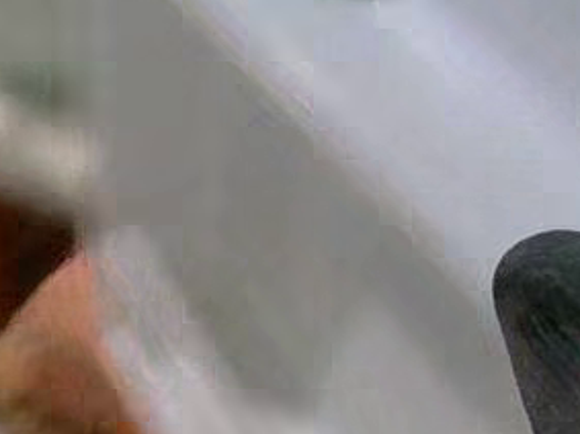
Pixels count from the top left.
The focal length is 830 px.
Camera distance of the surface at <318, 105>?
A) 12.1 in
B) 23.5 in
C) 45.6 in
A
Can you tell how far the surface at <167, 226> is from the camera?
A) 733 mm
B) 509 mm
B
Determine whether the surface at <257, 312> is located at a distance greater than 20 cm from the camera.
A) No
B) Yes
B
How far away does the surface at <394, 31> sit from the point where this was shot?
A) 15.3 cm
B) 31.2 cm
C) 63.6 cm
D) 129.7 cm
B
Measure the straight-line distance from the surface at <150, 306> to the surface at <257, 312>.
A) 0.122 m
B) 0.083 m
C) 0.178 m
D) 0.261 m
A
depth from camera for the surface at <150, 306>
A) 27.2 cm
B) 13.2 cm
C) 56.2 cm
C
